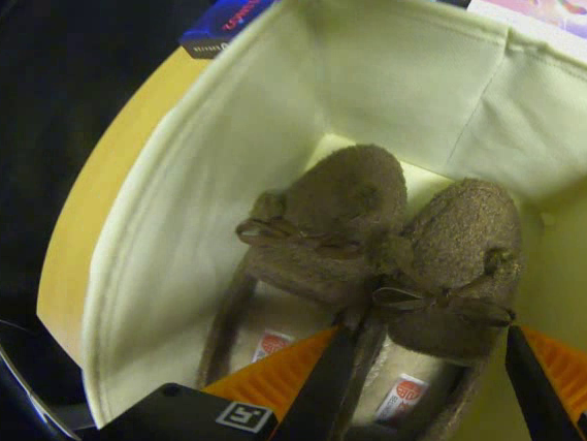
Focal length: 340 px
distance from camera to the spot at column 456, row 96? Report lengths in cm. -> 13.7 cm
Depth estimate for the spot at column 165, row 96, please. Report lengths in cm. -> 35.3 cm
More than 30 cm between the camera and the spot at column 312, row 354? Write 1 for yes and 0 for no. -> 0
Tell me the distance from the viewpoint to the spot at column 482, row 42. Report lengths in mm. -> 99 mm
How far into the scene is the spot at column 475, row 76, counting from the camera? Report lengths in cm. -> 11.9 cm
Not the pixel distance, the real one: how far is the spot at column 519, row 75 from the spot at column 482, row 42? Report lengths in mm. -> 23 mm
